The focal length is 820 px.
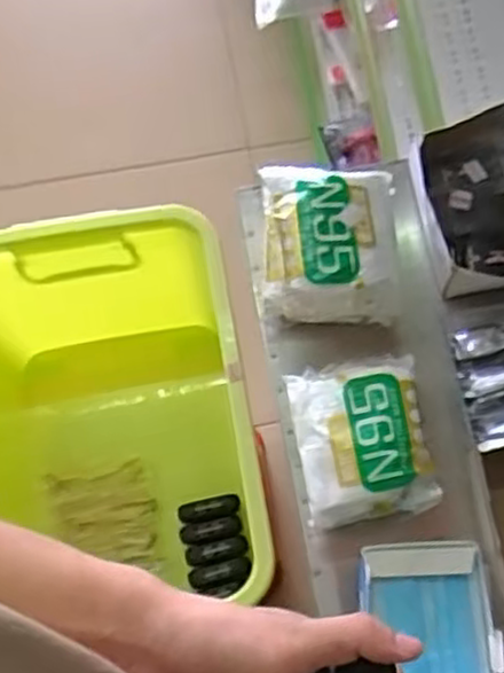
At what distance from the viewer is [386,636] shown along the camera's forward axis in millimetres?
367

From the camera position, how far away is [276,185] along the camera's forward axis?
79.6 cm

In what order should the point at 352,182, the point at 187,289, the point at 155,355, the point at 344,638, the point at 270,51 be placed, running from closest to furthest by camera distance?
the point at 344,638 → the point at 352,182 → the point at 187,289 → the point at 155,355 → the point at 270,51

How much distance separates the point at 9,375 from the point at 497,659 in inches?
36.10

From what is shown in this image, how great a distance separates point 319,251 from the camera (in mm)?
747

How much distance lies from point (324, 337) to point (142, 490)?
48.3 cm

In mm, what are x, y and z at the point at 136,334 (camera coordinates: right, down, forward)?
(-174, 1, 1298)

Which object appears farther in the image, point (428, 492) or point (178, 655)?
point (428, 492)

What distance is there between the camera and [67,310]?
47.90 inches

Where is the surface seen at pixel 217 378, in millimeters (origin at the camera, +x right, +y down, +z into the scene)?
(-55, 71, 1346)

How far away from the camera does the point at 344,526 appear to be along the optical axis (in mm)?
728

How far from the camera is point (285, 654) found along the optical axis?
0.368 m

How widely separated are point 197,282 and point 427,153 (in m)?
0.439

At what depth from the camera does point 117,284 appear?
118.2 centimetres

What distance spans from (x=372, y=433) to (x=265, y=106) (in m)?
1.446

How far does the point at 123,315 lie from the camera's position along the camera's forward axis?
1251 millimetres

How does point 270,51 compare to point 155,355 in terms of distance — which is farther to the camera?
point 270,51

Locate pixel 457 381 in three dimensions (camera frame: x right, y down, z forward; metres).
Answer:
(0.194, 0.042, 0.756)

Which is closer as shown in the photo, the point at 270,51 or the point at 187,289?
the point at 187,289

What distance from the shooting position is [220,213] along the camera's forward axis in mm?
1867

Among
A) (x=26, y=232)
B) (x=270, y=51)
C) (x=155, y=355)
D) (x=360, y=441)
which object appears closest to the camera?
(x=360, y=441)

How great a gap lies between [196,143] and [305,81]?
419mm

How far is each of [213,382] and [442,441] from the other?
65.8 cm
